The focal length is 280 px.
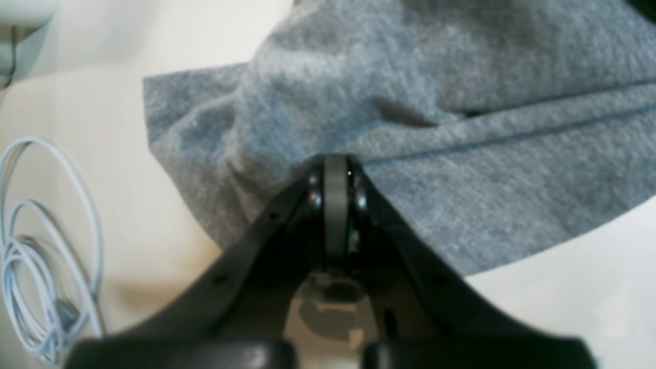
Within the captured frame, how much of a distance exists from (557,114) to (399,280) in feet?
0.272

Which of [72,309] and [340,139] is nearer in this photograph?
[340,139]

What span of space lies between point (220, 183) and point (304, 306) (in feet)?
0.228

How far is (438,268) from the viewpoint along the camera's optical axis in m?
0.066

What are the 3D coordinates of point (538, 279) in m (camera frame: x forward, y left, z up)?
(0.097, -0.072, -0.032)

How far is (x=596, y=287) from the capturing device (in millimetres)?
90

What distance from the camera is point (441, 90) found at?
0.357ft

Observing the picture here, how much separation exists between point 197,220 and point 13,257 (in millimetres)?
157

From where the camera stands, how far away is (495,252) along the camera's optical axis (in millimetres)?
103

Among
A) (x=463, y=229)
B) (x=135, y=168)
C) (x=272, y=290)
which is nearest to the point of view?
(x=272, y=290)

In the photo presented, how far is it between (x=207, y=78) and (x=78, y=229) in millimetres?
124

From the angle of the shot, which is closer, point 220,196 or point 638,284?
point 638,284

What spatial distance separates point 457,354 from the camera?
38mm

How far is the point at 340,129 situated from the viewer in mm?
118

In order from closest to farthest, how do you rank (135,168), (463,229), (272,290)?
(272,290), (463,229), (135,168)

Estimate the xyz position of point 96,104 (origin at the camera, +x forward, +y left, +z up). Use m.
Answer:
(0.155, 0.133, 0.047)

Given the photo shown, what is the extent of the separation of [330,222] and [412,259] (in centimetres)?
3.5

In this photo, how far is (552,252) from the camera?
9.6 cm

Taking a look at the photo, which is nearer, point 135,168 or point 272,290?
point 272,290

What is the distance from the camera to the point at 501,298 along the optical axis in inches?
3.96

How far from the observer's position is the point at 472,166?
0.108 m

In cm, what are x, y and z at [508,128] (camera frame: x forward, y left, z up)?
(10.1, -6.4, 2.2)

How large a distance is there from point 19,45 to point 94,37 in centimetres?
8.1
